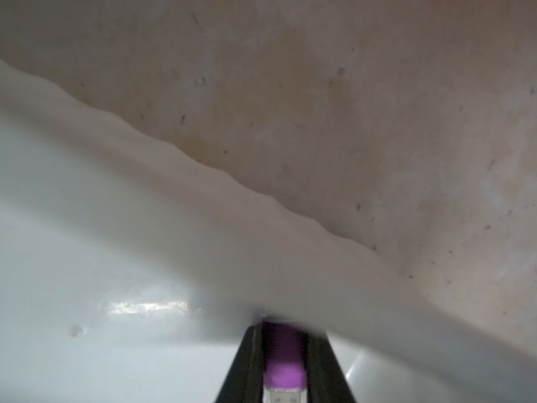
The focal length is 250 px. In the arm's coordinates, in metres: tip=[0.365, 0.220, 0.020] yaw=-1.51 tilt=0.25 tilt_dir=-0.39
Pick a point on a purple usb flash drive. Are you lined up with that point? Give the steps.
Purple usb flash drive: pixel (283, 360)
Spot straight below the gripper: (276, 342)
Gap right in the picture ≈ 0.000 m
Gap up in the picture ≈ 0.004 m
Picture right, in the arm's axes = (cos(yaw), sin(yaw)) = (cos(-1.51), sin(-1.51)) = (0.061, -0.998)
Picture up, in the arm's axes = (-sin(yaw), cos(yaw)) = (0.998, 0.061)
Move = gap right * picture right + gap up * picture up = 0.000 * (0.061, -0.998) + 0.004 * (0.998, 0.061) = (0.004, 0.000) m
New position = tip + move = (0.365, 0.220) + (0.004, 0.000) = (0.369, 0.220) m
Distance to move = sqrt(0.004^2 + 0.000^2) = 0.004 m
Lined up (within 0.02 m)? 0.004 < 0.02, so yes
